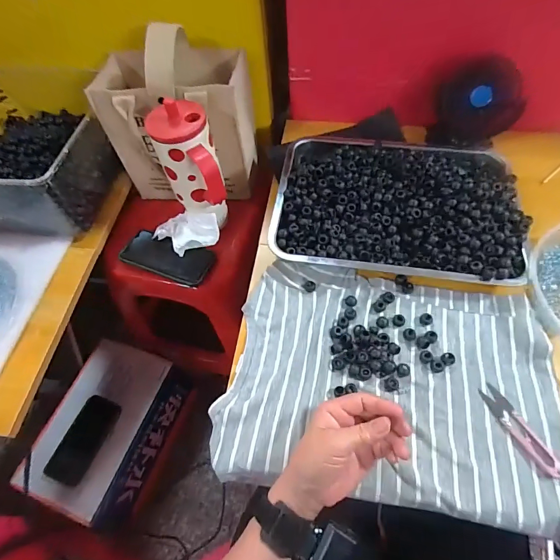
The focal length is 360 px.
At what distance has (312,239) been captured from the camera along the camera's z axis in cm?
50.6

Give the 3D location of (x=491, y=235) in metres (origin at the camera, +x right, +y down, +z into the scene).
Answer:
(0.277, -0.059, 0.470)

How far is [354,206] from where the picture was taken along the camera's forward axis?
20.47 inches

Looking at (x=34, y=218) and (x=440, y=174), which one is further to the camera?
(x=34, y=218)

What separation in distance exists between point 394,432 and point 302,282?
0.727 feet

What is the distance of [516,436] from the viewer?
1.278 feet

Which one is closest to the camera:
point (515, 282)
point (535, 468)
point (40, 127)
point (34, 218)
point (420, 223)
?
point (535, 468)

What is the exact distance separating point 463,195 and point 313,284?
9.34 inches

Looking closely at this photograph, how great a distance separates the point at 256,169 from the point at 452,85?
1.161ft

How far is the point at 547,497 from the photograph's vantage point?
0.361 metres

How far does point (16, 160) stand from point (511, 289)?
2.668 feet

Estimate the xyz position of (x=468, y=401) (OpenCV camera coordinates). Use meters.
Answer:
(0.217, 0.140, 0.414)

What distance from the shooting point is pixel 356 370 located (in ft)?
1.407

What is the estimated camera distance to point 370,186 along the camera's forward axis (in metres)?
0.529

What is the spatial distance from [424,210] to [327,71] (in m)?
0.399

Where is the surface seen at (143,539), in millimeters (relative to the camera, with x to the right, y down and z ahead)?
(-297, 565, 782)

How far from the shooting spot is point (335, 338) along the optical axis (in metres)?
0.453

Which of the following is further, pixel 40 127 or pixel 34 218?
pixel 40 127

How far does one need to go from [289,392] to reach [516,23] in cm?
71.9

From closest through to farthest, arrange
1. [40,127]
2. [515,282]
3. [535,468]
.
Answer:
[535,468]
[515,282]
[40,127]

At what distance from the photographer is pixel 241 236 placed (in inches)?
27.22

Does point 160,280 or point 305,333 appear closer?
point 305,333

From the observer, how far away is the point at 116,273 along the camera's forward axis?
0.652 metres
